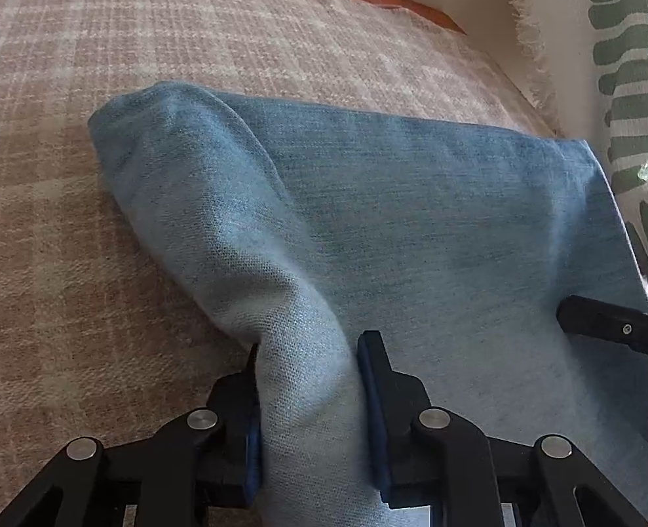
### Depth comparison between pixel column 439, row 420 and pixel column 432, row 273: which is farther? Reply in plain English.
Pixel column 432, row 273, I'd say.

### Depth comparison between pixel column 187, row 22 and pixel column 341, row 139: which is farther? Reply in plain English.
Pixel column 187, row 22, I'd say.

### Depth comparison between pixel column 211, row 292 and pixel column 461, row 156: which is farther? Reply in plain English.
Pixel column 461, row 156, I'd say.

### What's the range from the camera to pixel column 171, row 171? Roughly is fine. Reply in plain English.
I'd estimate 11 centimetres.

